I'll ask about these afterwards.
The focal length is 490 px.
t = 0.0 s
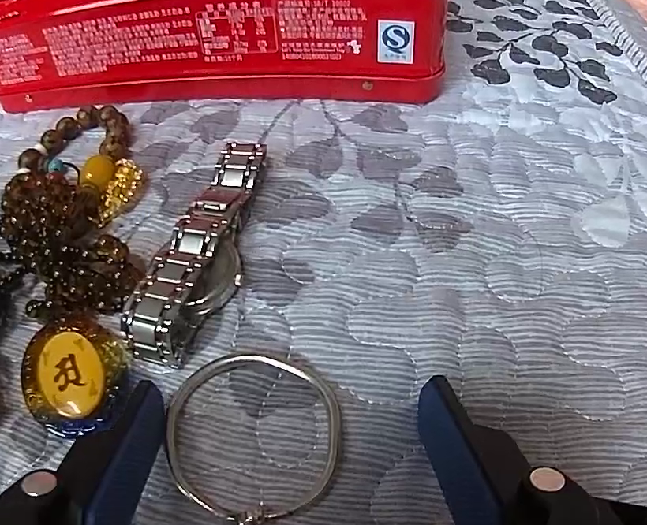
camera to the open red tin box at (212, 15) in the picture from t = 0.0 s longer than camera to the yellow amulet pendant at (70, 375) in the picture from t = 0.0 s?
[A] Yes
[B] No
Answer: [A] Yes
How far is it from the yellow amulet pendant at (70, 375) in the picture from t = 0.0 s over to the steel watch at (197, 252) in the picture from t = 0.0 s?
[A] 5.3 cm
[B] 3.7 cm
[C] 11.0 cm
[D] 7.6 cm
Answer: [A] 5.3 cm
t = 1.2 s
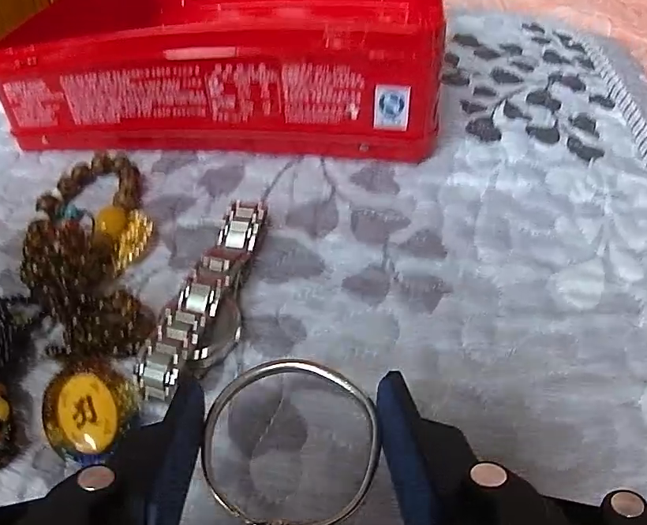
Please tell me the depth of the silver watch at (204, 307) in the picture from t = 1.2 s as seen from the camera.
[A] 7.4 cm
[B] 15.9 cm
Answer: [B] 15.9 cm
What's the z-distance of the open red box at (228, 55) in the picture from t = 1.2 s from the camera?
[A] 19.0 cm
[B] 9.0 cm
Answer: [A] 19.0 cm
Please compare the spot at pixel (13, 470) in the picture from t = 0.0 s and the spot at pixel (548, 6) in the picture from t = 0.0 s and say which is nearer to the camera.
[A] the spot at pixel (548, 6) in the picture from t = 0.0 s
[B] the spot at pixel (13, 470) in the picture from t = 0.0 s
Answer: [B] the spot at pixel (13, 470) in the picture from t = 0.0 s
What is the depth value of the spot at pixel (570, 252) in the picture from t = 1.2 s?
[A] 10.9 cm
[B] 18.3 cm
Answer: [B] 18.3 cm
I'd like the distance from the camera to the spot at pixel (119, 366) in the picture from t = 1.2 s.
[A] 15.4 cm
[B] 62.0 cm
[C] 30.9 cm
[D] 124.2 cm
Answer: [A] 15.4 cm
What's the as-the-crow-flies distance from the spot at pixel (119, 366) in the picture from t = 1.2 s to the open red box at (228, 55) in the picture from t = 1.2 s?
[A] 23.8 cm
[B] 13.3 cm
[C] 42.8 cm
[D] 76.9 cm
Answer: [B] 13.3 cm
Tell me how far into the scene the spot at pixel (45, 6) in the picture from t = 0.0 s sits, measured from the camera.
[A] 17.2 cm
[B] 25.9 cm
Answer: [A] 17.2 cm
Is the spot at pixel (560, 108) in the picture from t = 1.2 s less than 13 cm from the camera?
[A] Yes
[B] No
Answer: [B] No
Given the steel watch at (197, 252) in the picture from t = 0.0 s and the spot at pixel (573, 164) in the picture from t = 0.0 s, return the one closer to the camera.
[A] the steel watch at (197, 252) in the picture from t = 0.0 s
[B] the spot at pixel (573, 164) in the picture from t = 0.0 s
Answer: [A] the steel watch at (197, 252) in the picture from t = 0.0 s
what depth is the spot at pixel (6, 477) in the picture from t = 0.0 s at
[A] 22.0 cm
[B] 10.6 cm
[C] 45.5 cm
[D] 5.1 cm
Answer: [B] 10.6 cm
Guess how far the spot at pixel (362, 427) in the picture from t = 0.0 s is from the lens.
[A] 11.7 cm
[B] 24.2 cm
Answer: [A] 11.7 cm
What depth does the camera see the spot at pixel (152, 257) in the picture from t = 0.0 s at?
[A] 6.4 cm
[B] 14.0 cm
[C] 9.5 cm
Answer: [B] 14.0 cm
